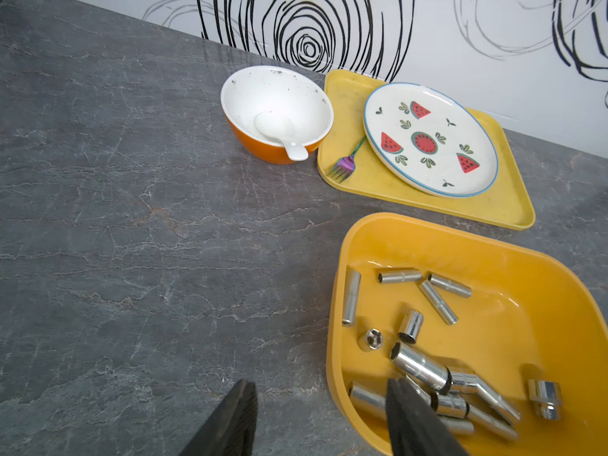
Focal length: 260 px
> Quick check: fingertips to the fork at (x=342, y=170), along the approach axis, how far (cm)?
26.0 cm ahead.
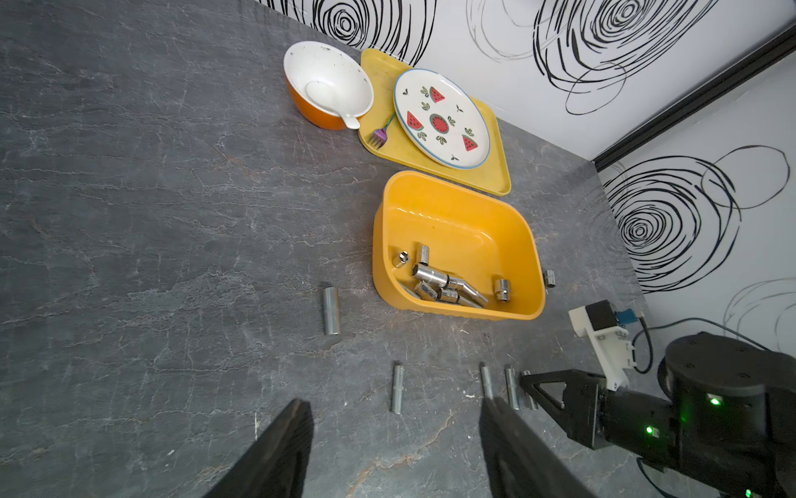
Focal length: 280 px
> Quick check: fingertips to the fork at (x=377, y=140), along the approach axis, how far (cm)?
39.2 cm ahead.
